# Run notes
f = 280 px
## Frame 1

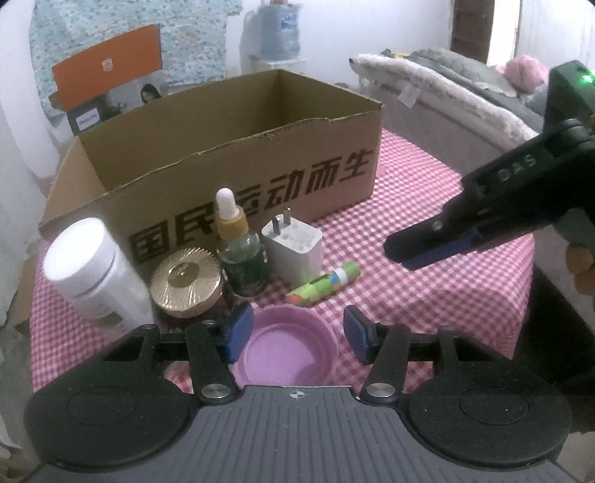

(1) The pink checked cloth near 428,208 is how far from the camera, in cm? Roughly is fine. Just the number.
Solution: 29
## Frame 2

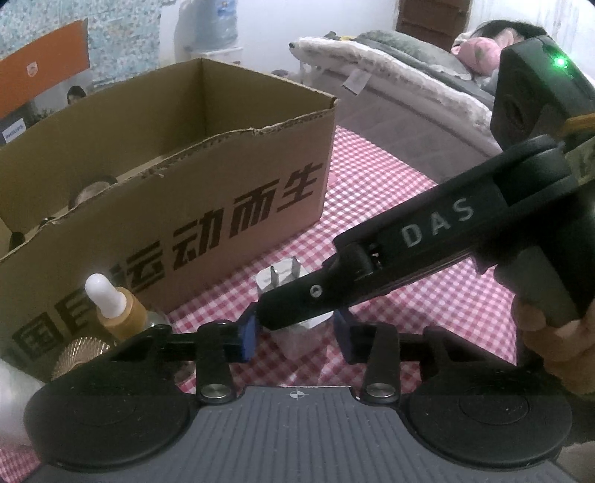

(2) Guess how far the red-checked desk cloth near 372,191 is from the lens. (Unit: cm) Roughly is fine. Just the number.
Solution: 28
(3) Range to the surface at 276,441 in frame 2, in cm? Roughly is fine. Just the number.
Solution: 4
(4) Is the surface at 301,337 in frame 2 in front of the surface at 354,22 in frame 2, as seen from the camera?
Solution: Yes
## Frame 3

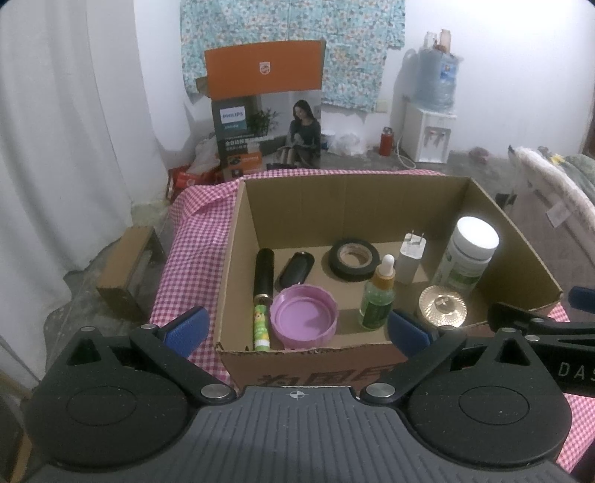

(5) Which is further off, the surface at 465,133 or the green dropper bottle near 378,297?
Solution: surface at 465,133
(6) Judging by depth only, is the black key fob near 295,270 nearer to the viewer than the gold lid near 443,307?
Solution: No
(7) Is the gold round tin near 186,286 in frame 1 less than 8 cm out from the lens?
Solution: No
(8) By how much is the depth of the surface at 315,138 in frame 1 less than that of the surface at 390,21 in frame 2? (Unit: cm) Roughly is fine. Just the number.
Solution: 186
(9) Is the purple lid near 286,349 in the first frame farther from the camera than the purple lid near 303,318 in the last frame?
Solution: No
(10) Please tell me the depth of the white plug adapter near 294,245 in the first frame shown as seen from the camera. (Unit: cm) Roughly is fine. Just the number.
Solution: 20
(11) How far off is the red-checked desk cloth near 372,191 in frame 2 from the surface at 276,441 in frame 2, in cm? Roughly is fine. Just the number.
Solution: 26
